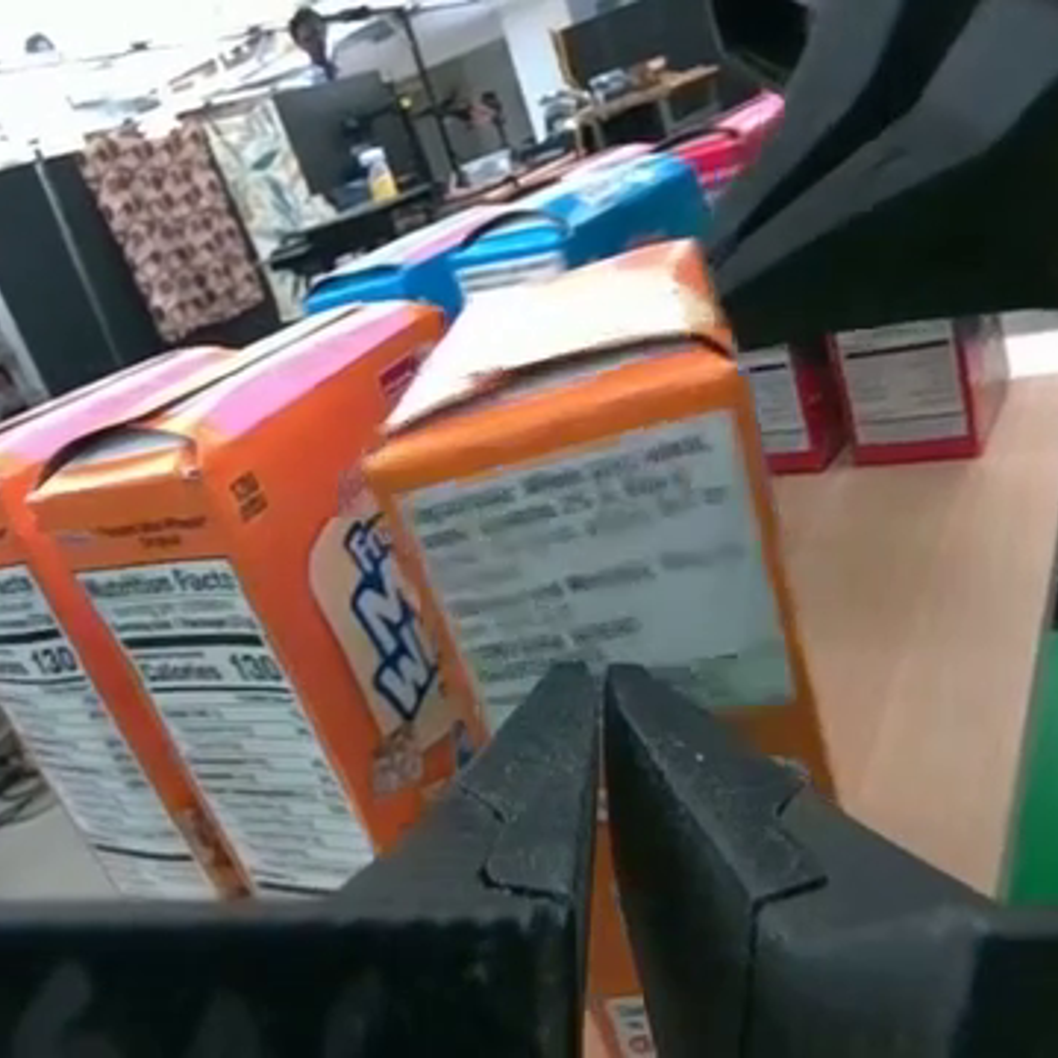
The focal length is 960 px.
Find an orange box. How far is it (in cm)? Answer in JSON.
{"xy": [565, 468], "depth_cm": 9.7}
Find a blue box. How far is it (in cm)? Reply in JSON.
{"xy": [615, 207], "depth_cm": 24.2}
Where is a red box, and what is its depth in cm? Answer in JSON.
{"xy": [792, 386], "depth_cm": 33.1}
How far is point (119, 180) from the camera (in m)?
5.04
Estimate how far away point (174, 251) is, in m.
5.27
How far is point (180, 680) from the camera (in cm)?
16.2
